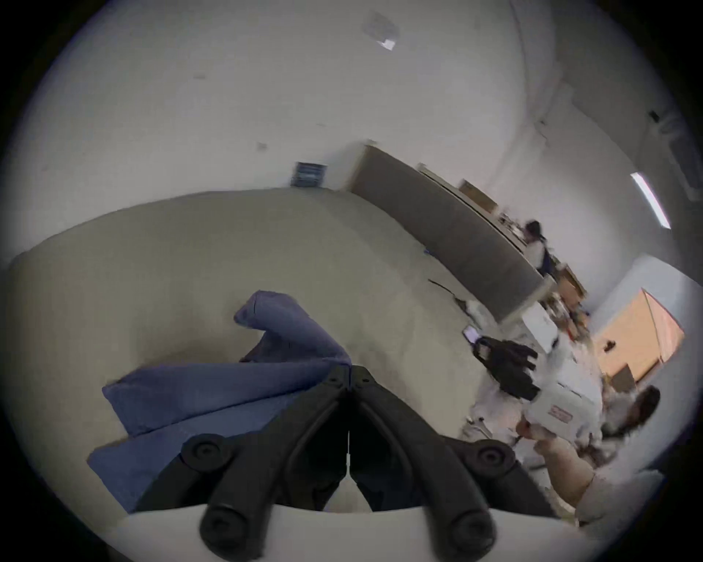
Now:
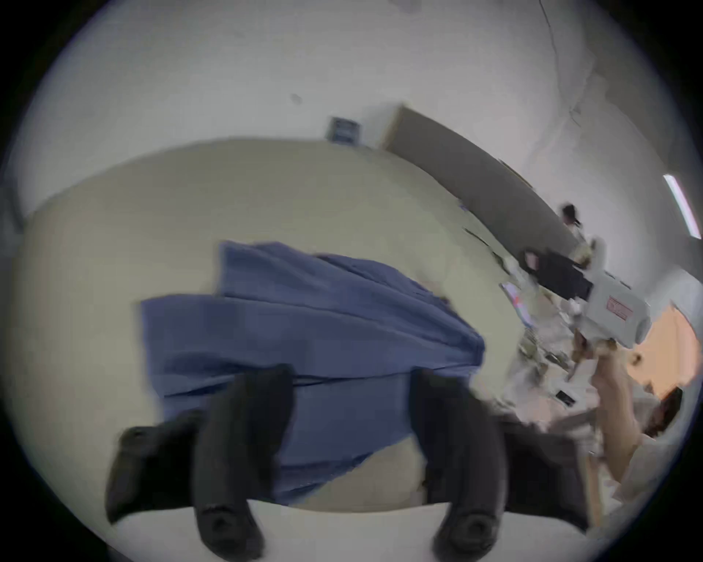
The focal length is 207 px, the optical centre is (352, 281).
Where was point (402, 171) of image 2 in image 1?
[360, 216]
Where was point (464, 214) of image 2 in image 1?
[424, 259]
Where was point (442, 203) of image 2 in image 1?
[401, 251]
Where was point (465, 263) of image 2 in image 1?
[425, 323]
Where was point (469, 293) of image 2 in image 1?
[429, 358]
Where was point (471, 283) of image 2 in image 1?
[431, 345]
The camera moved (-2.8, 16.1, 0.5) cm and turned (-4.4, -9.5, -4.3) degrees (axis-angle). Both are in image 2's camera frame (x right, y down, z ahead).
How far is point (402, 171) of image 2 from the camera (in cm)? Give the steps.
Same point in image 1: (360, 216)
Lens distortion: too large to triangulate
Estimated depth ≈ 88.0 cm
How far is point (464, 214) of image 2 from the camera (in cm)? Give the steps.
Same point in image 1: (424, 259)
Lens distortion: too large to triangulate
Estimated depth ≈ 78.4 cm
